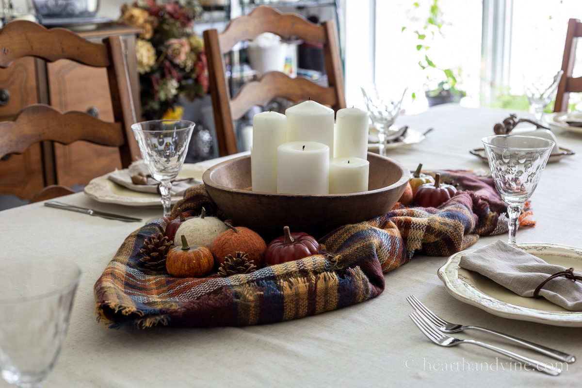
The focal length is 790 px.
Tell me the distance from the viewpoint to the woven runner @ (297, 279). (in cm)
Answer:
The depth is 97.3cm.
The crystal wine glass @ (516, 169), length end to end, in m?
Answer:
Around 0.145m long.
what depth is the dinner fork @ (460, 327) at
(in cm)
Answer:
Estimated at 93.5cm.
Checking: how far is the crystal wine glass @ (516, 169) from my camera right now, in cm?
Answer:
About 106.1cm.
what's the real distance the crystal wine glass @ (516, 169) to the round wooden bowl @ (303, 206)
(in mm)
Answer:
Roughly 289mm.
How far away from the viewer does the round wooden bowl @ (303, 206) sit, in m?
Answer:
The round wooden bowl @ (303, 206) sits about 1.065m away.
